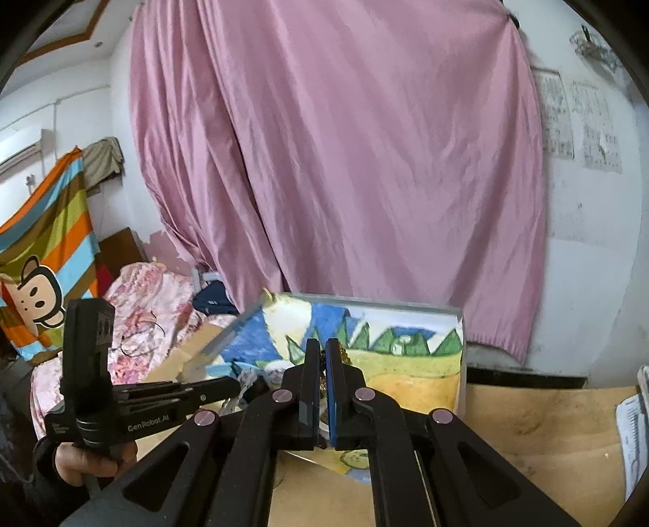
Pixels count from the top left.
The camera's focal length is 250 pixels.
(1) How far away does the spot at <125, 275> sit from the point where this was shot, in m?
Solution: 1.666 m, roughly.
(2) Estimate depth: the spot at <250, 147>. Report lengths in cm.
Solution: Somewhere near 72.0 cm.
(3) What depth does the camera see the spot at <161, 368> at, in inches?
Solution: Roughly 14.7 in from the viewpoint.
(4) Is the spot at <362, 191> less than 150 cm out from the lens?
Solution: yes
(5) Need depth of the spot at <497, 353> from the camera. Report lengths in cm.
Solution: Its depth is about 69.7 cm.
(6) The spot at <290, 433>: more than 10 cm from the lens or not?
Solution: no
